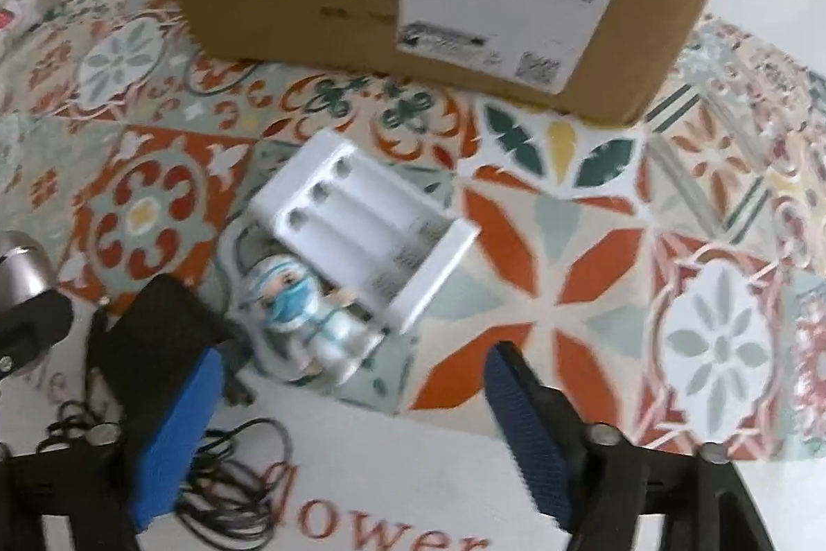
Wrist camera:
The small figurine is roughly 1.0in across.
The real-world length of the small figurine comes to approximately 2.0in.
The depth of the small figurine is 5.6in.
